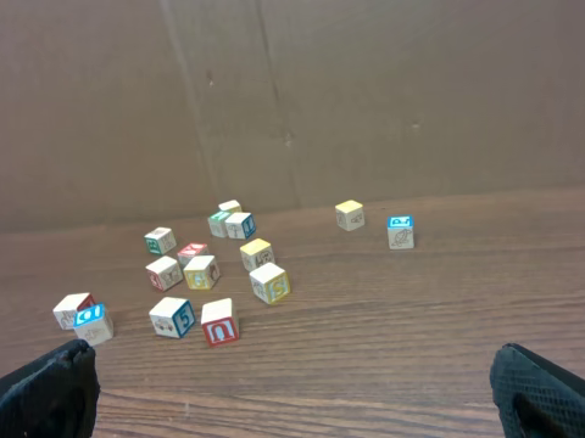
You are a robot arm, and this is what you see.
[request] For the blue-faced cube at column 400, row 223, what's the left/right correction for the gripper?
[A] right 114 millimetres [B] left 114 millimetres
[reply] [A] right 114 millimetres
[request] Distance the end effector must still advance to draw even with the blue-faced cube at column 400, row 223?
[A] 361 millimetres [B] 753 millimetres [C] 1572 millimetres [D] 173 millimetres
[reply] [A] 361 millimetres
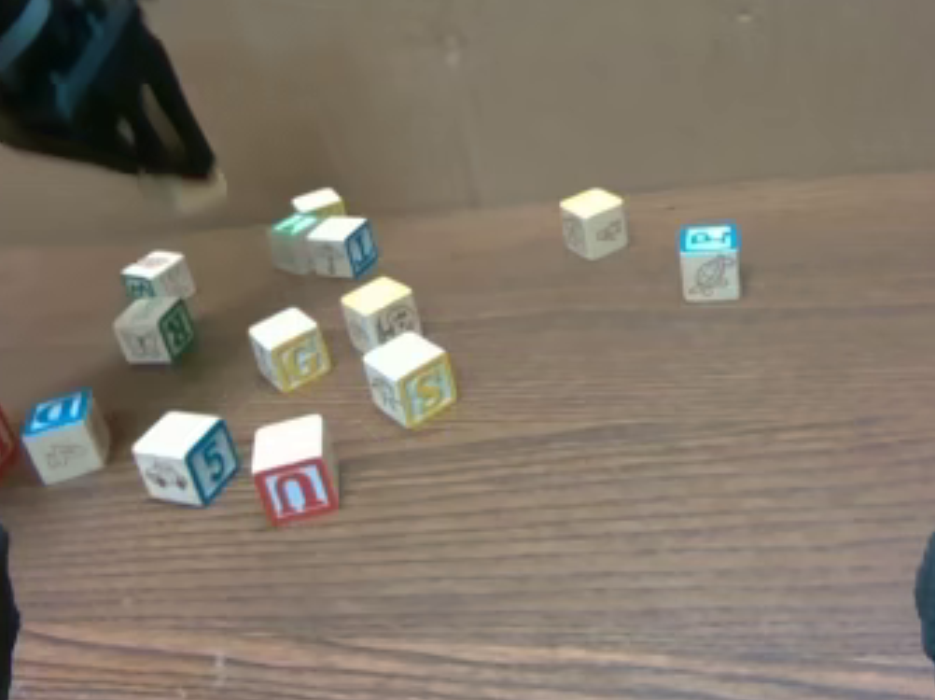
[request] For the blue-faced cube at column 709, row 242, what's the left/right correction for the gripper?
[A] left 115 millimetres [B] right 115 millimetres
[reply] [B] right 115 millimetres
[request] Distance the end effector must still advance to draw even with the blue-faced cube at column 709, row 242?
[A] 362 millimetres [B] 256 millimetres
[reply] [A] 362 millimetres
